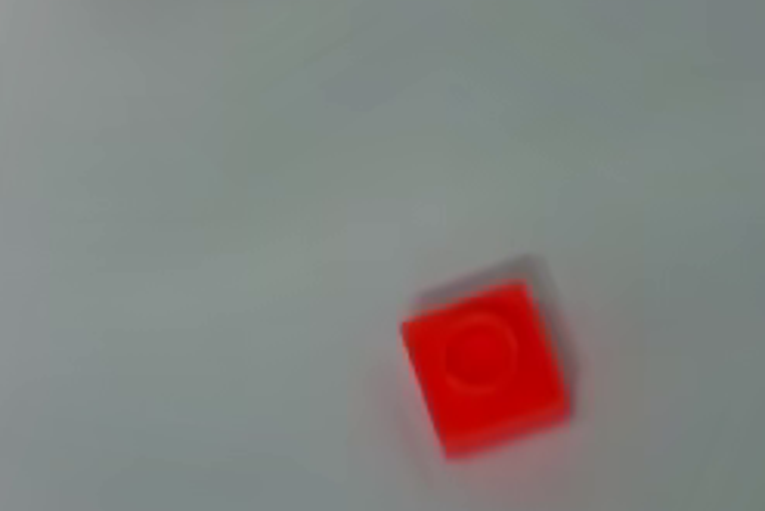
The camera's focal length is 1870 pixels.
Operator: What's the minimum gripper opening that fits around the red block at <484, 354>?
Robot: 16 millimetres.
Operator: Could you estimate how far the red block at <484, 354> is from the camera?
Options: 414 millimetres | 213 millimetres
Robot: 213 millimetres
